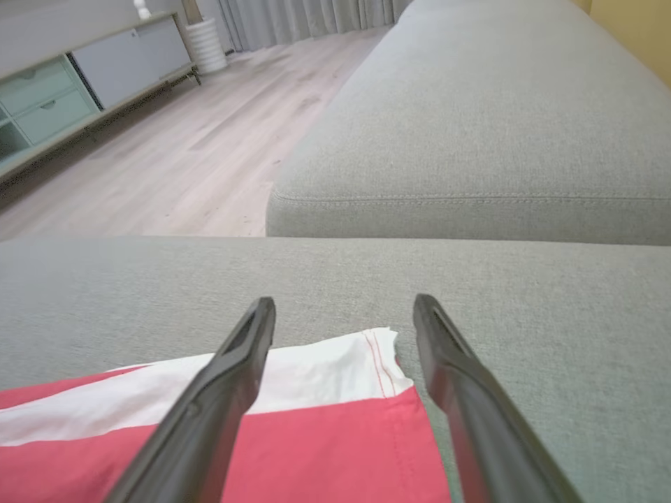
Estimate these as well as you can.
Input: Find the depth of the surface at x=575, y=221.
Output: 0.344 meters
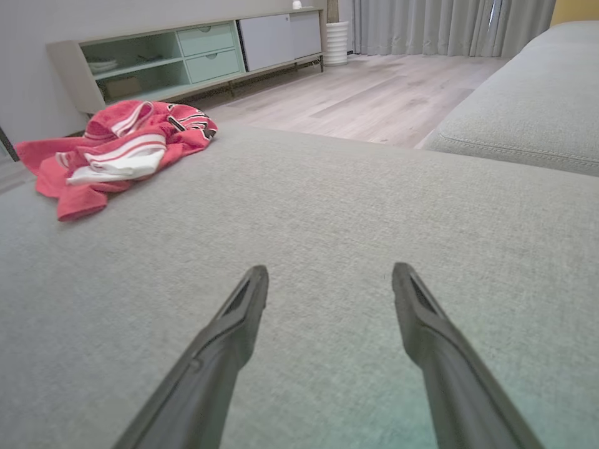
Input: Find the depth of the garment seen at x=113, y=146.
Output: 0.349 meters
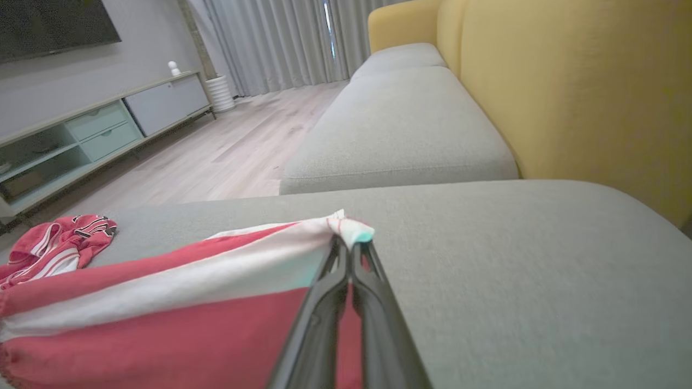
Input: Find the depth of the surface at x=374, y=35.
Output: 2.527 meters
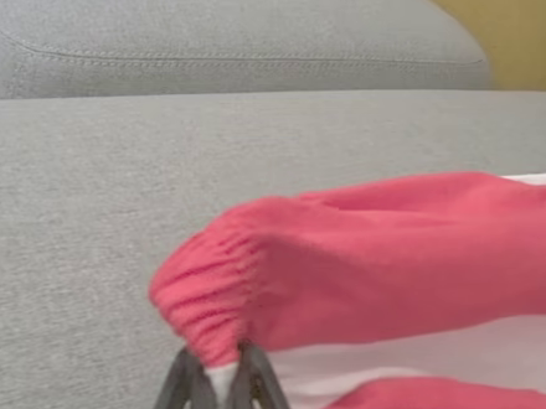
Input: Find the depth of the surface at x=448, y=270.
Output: 0.142 meters
